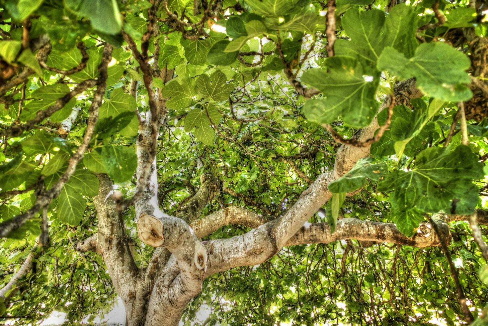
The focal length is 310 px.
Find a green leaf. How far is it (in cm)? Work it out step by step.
Location: (437, 182)
Endpoints: (379, 190), (483, 173)
Apparent size = sqrt((483 - 379)^2 + (190 - 173)^2) = 105 px
Actual size ≈ 21.3 cm
Distance from the camera = focal length * actual size / apparent size = 310 * 21.3 / 105 = 62.9 cm
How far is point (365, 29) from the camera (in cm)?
56.3
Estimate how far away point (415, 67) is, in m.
0.51
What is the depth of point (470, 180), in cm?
61.7
